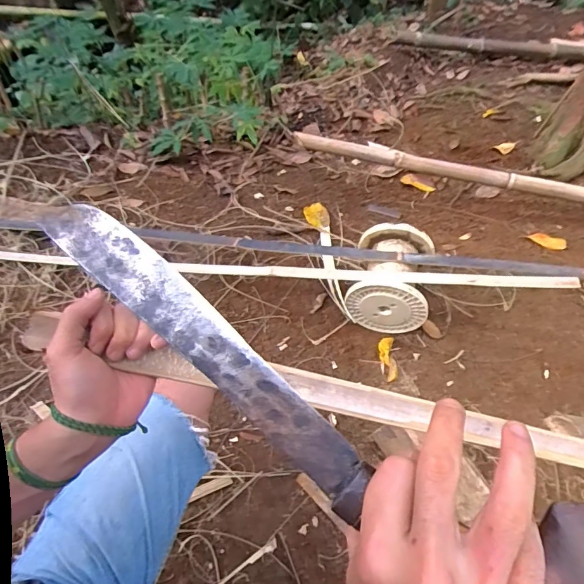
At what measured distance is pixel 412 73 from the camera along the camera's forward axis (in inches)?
81.79

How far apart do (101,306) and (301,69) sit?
2.288 meters

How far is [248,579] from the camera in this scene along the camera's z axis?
2.536 feet

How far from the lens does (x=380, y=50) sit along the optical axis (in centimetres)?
214.0

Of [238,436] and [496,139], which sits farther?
[496,139]

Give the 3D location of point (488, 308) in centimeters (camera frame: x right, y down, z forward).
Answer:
(52.2, 4.5, 112.6)

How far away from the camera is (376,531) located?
0.196 meters

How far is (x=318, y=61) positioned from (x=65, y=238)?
2299 millimetres

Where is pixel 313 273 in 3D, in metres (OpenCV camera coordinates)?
(0.053, -0.044, 1.030)

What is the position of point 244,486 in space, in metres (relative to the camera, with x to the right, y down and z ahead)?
(-0.096, 0.398, 0.867)

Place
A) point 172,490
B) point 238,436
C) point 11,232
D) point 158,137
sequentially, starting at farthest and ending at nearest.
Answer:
point 158,137, point 11,232, point 238,436, point 172,490

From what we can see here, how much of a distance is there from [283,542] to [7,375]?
2.360ft

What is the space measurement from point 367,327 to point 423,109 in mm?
1186

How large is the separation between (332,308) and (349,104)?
3.585 ft

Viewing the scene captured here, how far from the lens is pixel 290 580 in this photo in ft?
2.547

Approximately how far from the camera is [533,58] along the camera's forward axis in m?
2.055

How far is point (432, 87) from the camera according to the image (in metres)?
1.949

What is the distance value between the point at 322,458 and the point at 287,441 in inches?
0.83

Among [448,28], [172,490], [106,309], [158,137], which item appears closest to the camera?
[106,309]

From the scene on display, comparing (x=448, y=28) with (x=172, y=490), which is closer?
(x=172, y=490)

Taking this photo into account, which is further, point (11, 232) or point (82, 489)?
point (11, 232)

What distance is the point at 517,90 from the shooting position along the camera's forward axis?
1904mm

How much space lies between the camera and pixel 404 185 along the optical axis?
147.6cm
